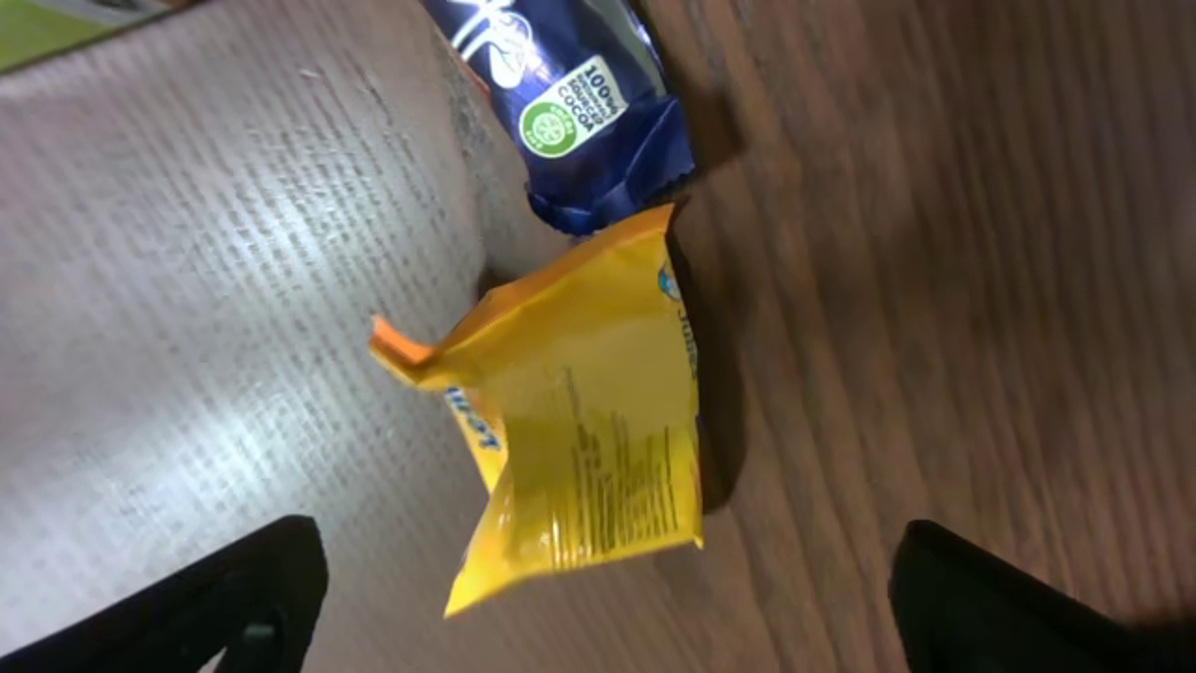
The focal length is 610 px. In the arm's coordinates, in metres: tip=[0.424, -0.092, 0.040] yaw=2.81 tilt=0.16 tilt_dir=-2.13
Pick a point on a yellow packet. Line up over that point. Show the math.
Yellow packet: at (563, 367)
Going straight down, the gripper lands at: (593, 478)
Error right in the picture ~ -0.006 m
Error up in the picture ~ 0.022 m
Picture right, in the arm's axes = (cos(yaw), sin(yaw)) = (cos(2.81), sin(2.81)) = (-0.946, 0.326)
Picture up, in the arm's axes = (-sin(yaw), cos(yaw)) = (-0.326, -0.946)
Move = error right * picture right + error up * picture up = -0.006 * (-0.946, 0.326) + 0.022 * (-0.326, -0.946) = (-0.001, -0.023) m
Target = tip + move = (0.424, -0.092) + (-0.001, -0.023) = (0.423, -0.115) m
Length of the move = sqrt((-0.001)**2 + (-0.023)**2) = 0.023 m
Lined up to begin with (within 0.02 m)? 0.023 >= 0.02, so no
